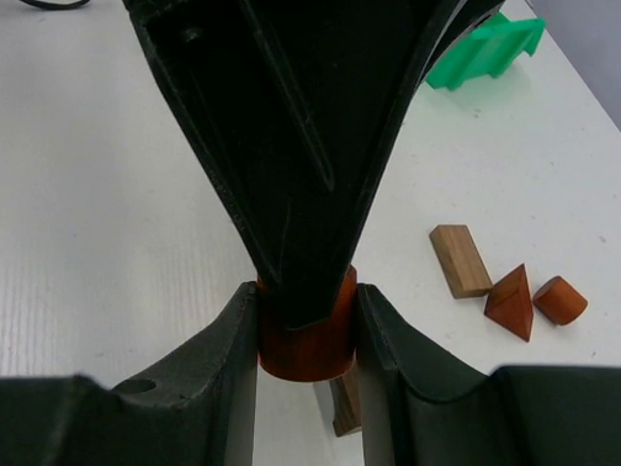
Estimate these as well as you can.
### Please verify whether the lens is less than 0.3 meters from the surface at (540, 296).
No

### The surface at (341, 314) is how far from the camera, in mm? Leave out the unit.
131

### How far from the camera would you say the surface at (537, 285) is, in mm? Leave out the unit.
407

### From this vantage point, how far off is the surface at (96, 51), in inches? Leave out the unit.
15.4

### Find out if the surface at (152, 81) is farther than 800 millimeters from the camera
No

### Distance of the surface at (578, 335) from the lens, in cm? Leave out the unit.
39.2

